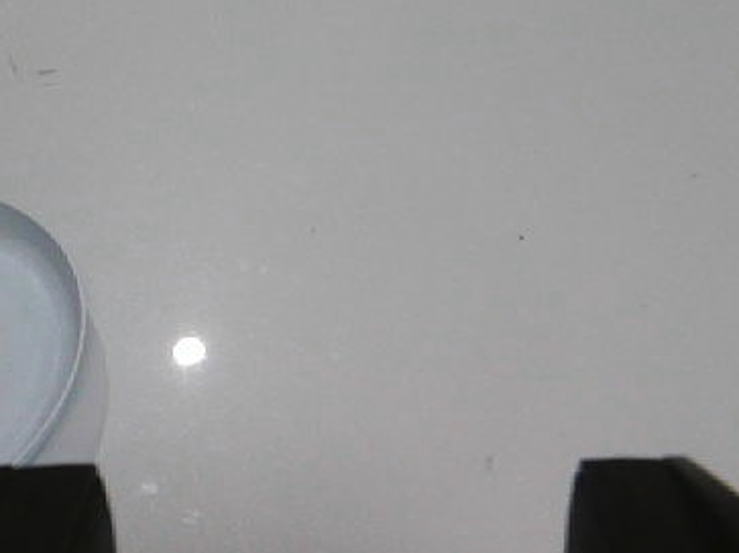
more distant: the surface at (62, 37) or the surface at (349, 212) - The surface at (62, 37)
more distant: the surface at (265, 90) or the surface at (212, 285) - The surface at (265, 90)
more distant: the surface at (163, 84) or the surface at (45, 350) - The surface at (163, 84)
